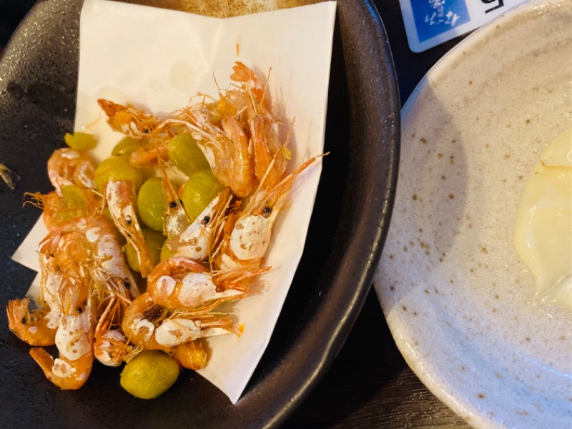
the shrimp tail @ (63, 369) width, estimated: 1.0 centimetres
the yellow-green nut @ (149, 374) camera distance: 22.2 centimetres
the yellow-green nut @ (149, 374) width (real): 1.5 centimetres
the shrimp tail @ (63, 369) real-world length: 2.1 centimetres
distance camera to the whole small shrimp @ (71, 334): 23.6 centimetres
the shrimp tail @ (63, 369) z-depth: 23.2 centimetres
